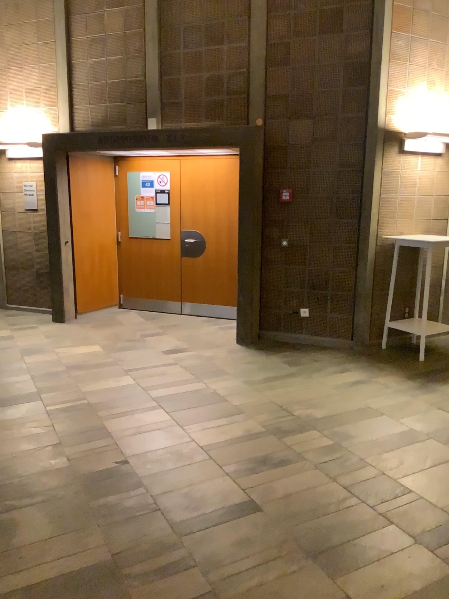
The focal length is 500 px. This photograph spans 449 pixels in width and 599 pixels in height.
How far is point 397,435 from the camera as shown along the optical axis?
10.8ft

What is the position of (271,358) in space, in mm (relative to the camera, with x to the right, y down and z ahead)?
(468, 638, 4871)

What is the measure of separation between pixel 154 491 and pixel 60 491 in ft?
1.60

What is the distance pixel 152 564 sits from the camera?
2.09 m

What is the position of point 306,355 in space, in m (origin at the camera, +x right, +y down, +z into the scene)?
(0.83, 0.63, 4.95)

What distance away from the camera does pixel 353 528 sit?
2336 millimetres

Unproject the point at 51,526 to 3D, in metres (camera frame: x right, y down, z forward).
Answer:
(-0.80, 1.09, 2.32)

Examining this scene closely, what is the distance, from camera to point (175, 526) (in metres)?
2.32

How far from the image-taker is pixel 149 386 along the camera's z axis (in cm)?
408

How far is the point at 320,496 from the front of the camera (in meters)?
2.59

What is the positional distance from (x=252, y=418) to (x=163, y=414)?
24.9 inches

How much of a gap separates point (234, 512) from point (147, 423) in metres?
1.13

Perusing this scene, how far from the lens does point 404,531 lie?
7.62ft

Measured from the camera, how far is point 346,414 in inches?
142

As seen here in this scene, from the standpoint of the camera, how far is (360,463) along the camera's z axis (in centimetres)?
292

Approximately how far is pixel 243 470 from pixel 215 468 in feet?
0.53
